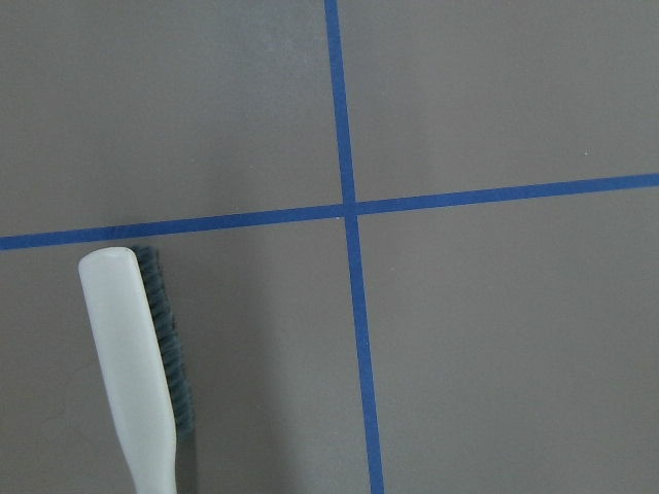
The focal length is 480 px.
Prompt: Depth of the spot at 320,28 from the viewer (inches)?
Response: about 14.3 inches

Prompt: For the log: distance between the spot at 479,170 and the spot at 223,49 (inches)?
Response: about 8.4 inches

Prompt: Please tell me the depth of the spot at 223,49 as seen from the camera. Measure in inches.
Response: about 14.2 inches

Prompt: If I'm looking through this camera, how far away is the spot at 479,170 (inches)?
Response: about 14.2 inches

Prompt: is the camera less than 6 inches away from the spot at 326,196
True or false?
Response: false

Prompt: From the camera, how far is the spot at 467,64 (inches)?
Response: about 14.3 inches

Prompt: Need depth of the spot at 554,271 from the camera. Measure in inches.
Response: about 14.2 inches

